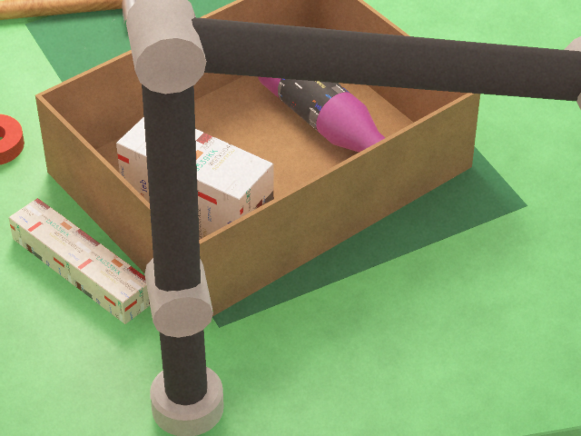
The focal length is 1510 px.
Measured from the camera, the spot at [352, 87] sits behind the box seen at [81, 260] by 0.25 metres.
Measured from the camera, the spot at [349, 12] sits behind the spot at [496, 402] by 0.30 metres.
Measured from the camera, the spot at [335, 187] sits behind the spot at [310, 42] by 0.42 metres.
distance from the box seen at [81, 260] to the spot at [335, 187] is roughly 0.28 metres
The spot at [18, 226] lies at roughly 1.67 metres from the camera.
